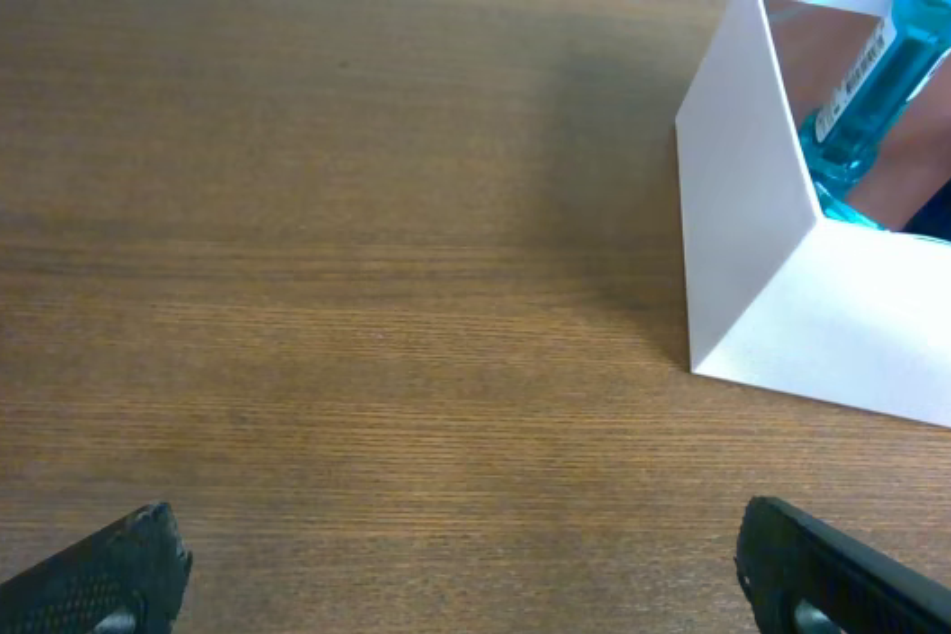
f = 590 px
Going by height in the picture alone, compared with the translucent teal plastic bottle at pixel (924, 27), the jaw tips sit lower.
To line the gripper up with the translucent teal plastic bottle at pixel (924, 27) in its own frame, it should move 7.4 in right and 3.0 in up.
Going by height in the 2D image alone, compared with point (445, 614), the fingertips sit higher.
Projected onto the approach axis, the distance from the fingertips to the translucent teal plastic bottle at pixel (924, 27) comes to 7.8 in.
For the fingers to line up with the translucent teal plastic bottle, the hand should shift 7.4 in right.
